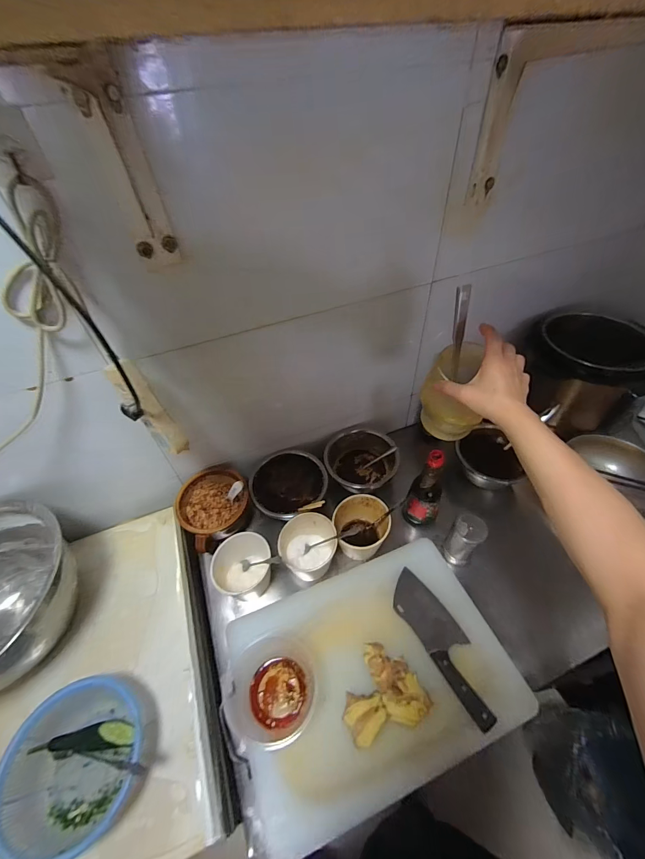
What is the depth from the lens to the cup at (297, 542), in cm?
72.5
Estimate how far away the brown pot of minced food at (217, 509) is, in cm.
76.5
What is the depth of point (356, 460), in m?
0.804
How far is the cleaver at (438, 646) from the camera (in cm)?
60.2
